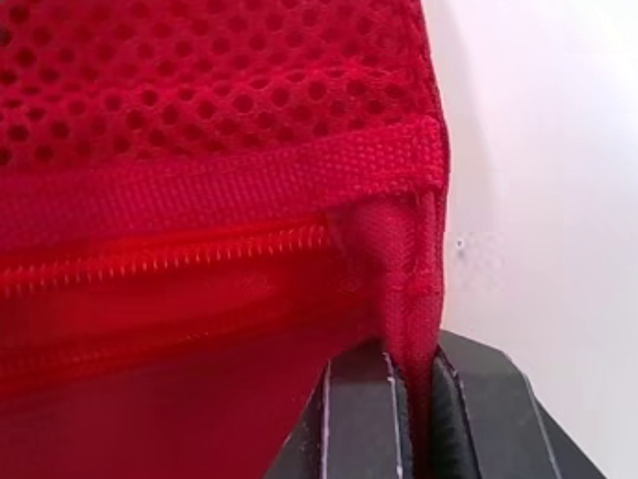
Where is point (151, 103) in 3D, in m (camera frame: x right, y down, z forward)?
(-0.022, -0.018, 0.099)

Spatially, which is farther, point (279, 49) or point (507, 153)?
point (507, 153)

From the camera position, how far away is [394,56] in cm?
10.4

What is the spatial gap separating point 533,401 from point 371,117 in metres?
0.04

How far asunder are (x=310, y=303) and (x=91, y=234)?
0.102 feet

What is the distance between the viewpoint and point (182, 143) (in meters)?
0.10

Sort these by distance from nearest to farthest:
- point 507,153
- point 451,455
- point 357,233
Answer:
point 451,455 < point 357,233 < point 507,153

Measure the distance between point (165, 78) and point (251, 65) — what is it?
0.01 metres

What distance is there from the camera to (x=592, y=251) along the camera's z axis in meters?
0.13

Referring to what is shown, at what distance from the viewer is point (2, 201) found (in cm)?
9.4

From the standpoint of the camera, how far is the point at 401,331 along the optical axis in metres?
0.09

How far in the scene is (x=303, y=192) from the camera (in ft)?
0.32

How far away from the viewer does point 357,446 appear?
0.215 ft

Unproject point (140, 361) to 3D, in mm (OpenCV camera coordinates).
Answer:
(-26, 17, 103)

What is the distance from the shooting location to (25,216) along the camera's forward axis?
0.09m

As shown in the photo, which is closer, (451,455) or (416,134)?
(451,455)

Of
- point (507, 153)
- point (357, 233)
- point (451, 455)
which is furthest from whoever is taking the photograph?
point (507, 153)

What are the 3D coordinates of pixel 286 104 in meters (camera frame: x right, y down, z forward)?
(-0.004, -0.018, 0.100)

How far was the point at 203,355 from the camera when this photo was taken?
0.10 meters

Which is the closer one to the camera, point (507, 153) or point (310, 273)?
point (310, 273)

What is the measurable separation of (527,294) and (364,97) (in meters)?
0.05

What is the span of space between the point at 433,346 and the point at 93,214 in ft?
0.15

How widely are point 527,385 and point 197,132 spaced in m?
0.05
